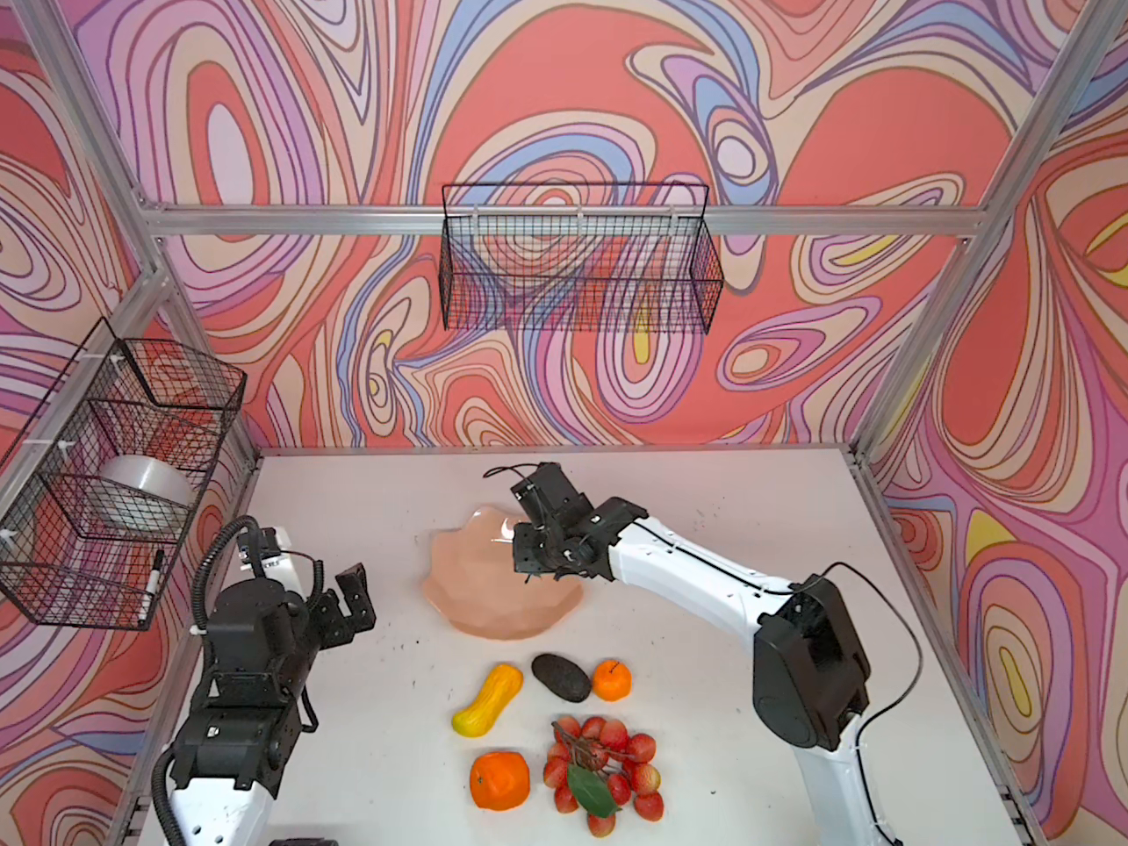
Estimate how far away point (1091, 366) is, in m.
0.764
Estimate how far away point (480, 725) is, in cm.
86.3
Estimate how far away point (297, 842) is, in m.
0.679
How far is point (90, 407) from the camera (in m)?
0.768
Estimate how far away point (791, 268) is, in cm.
101.9
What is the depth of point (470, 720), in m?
0.861
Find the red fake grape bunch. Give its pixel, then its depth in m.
(594, 765), 0.816 m
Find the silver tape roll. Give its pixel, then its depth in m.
(161, 477), 0.756 m
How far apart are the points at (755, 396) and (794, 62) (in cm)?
52.9
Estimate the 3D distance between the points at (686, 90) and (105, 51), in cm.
71.8
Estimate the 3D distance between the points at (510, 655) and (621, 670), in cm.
17.2
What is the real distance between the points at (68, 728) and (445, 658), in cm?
47.1
